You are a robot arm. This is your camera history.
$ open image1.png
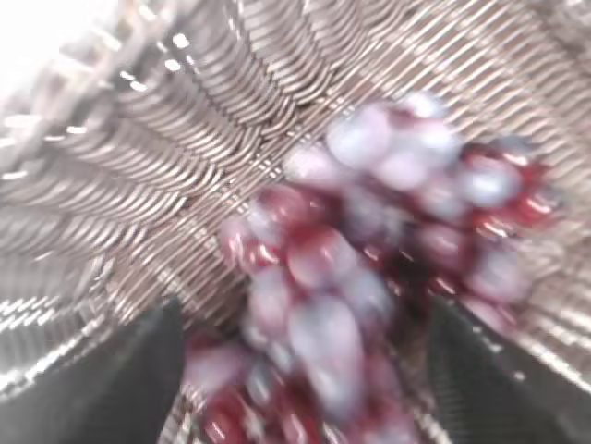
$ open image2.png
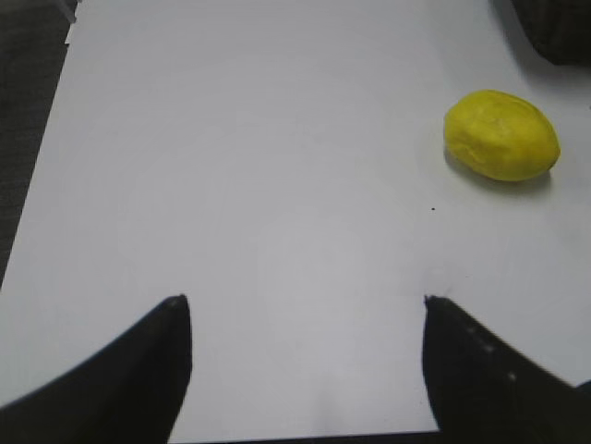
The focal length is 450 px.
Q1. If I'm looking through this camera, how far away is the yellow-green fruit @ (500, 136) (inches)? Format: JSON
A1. {"value_in": 13.1}

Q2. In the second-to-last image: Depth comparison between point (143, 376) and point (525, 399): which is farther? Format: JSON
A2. {"value": "point (143, 376)"}

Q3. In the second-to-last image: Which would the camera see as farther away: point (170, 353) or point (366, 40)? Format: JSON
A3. {"value": "point (366, 40)"}

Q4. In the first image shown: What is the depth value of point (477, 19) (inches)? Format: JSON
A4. {"value_in": 7.8}

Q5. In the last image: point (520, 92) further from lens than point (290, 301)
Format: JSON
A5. {"value": true}

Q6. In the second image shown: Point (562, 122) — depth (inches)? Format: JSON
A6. {"value_in": 15.4}

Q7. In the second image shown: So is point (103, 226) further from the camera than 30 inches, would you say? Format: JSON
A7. {"value": false}

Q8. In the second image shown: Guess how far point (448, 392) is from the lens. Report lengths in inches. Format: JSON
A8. {"value_in": 4.0}

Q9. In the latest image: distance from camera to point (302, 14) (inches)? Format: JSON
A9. {"value_in": 19.2}

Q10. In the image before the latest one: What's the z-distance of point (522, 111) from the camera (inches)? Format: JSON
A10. {"value_in": 7.9}

